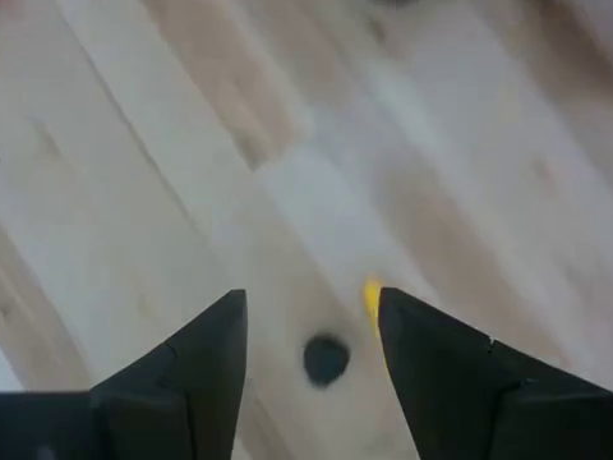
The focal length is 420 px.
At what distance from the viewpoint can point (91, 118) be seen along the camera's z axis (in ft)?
0.76

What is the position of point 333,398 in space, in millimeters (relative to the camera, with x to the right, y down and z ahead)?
(14, 90, 224)

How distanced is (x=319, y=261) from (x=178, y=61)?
0.14 m

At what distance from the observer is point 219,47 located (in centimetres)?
23.6

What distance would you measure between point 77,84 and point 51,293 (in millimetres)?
122

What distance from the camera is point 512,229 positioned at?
0.760 feet

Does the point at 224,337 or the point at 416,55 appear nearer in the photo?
the point at 224,337

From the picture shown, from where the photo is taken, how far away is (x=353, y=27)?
9.36 inches

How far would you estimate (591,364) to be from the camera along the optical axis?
0.23 metres

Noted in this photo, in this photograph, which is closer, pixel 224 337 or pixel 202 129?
pixel 224 337

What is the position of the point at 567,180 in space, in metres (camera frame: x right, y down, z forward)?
(0.140, -0.026, 0.234)

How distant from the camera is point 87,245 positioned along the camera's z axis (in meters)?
0.23

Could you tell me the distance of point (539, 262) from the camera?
230mm

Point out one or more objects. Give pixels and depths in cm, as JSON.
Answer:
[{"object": "small dark round berry", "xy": [326, 360], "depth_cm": 22.4}]

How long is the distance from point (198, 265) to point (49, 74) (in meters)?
0.14

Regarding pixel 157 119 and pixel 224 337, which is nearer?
pixel 224 337

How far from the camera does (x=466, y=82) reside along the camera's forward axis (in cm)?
23.7

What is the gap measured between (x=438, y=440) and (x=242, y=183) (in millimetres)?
177
